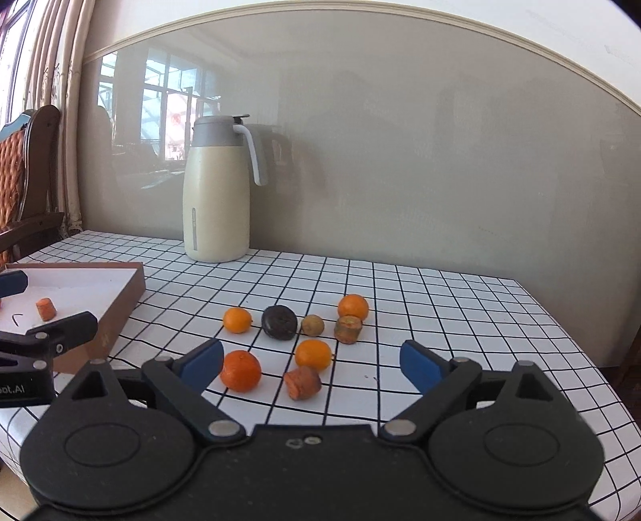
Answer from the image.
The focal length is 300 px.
Operator: the small brown fruit located at (348, 328), width
[a] 1.2 in [b] 1.7 in
Robot: a
Operator: I'm wondering how far the small brown fruit located at (348, 328) is from the orange located at (241, 368).
[a] 20.0 in [b] 10.4 in [c] 5.4 in [d] 2.8 in
Robot: c
Operator: From the camera, how far is the small brown fruit located at (348, 328)?
[a] 26.5 in [b] 13.3 in
Robot: b
